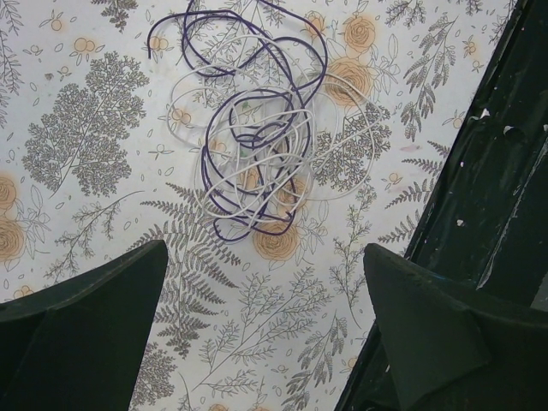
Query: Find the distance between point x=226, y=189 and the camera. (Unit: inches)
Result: 11.4
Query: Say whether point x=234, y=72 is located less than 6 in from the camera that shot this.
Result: no
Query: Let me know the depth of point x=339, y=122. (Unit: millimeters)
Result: 288
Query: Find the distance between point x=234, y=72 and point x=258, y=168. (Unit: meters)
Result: 0.082
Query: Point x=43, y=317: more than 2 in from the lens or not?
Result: yes
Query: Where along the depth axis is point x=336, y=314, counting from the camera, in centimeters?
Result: 30.5
